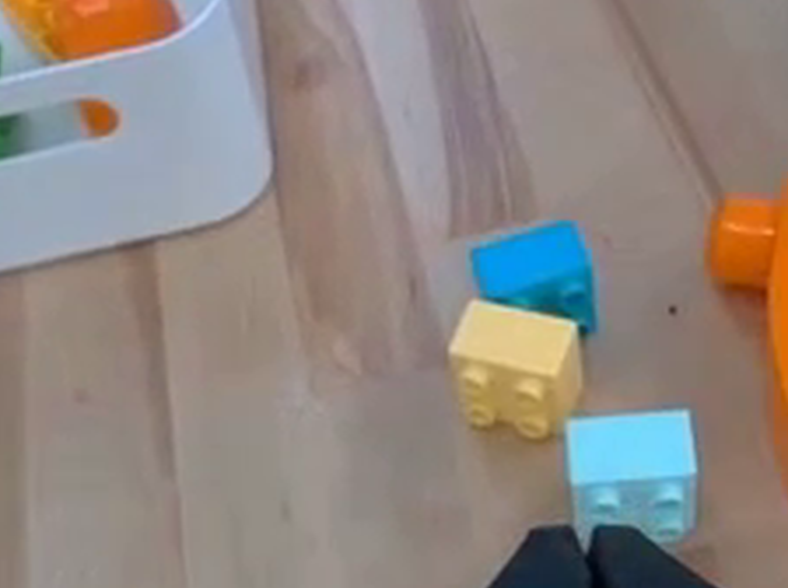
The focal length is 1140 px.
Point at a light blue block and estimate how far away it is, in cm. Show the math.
Location: (632, 467)
Endpoints: (565, 477), (695, 477)
Size in pixels = 695 - 565 = 130 px
True size ≈ 3.2 cm
Depth = focal length × true size / size in pixels = 1140 × 3.2 / 130 = 28.1 cm
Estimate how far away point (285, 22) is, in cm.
45.1
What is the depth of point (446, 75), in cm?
42.1
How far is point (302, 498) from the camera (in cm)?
32.9
